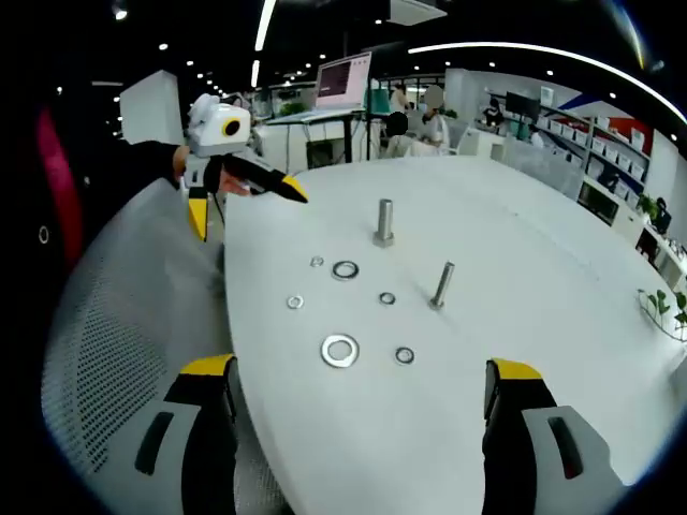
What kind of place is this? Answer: An open office or lab
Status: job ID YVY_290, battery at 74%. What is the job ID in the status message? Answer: YVY_290
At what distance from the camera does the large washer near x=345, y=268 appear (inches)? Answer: 11.5 inches
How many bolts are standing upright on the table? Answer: Two
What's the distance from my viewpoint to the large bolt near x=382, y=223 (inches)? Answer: 12.3 inches
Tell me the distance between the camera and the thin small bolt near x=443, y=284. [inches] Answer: 8.4 inches
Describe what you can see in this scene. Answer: Metal bolts and washers are spread out on a white table with a curved edge. Gripper jaws with yellow tips are in the foreground, and a hand holds another similar gripper at the left. Behind the table are a laptop, people, shelves and some plants.
